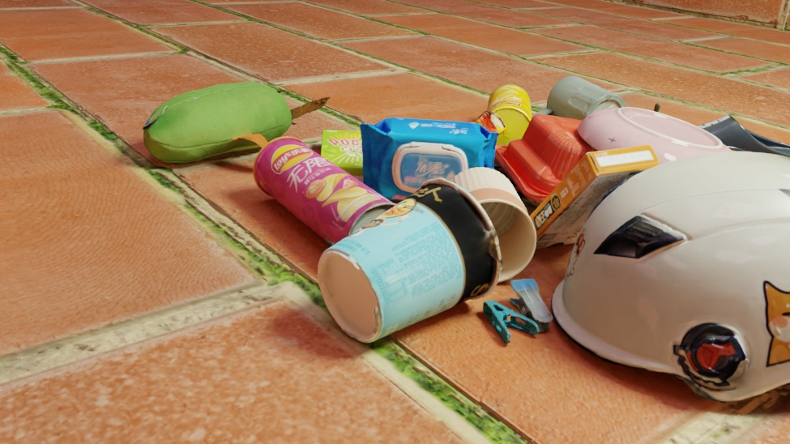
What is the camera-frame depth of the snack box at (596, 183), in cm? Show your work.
Edge pixels: (536, 247), (646, 145)
Physical size parallel to the image plane ≈ 14.5 cm
Apparent size = √((646 − 536)² + (247 − 145)²) = 150 px
Focal length ≈ 740 px
Distance = focal length × physical size ÷ apparent size = 740 × 14.5 ÷ 150 = 71.5 cm
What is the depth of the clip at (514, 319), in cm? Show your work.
Edge pixels: (483, 305), (539, 332)
Physical size parallel to the image plane ≈ 5.2 cm
Apparent size = √((539 − 483)² + (332 − 305)²) = 62 px
Distance = focal length × physical size ÷ apparent size = 740 × 5.2 ÷ 62 = 62.1 cm
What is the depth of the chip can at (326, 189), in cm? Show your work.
Edge pixels: (241, 137), (368, 222)
Physical size parallel to the image plane ≈ 15.6 cm
Apparent size = √((368 − 241)² + (222 − 137)²) = 153 px
Distance = focal length × physical size ÷ apparent size = 740 × 15.6 ÷ 153 = 75.5 cm
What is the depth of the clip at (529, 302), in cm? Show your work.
Edge pixels: (517, 279), (543, 332)
Physical size parallel to the image plane ≈ 5.0 cm
Apparent size = √((543 − 517)² + (332 − 279)²) = 59 px
Distance = focal length × physical size ÷ apparent size = 740 × 5.0 ÷ 59 = 62.7 cm
